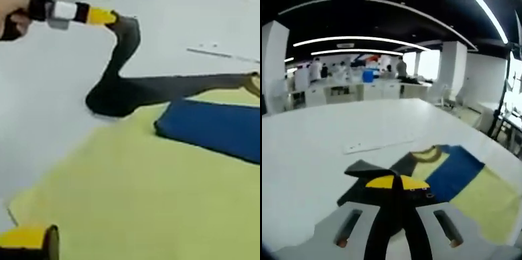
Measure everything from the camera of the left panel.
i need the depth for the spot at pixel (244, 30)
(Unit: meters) 0.685 m.
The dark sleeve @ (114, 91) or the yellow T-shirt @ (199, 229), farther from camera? The dark sleeve, it's more distant.
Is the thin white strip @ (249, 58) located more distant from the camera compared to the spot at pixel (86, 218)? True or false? true
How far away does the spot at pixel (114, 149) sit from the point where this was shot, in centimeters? The depth is 39.5 cm.
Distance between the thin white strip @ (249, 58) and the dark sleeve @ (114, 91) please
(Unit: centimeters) It comes to 28.6 cm.
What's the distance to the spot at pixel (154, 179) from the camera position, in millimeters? It's 330 mm away.
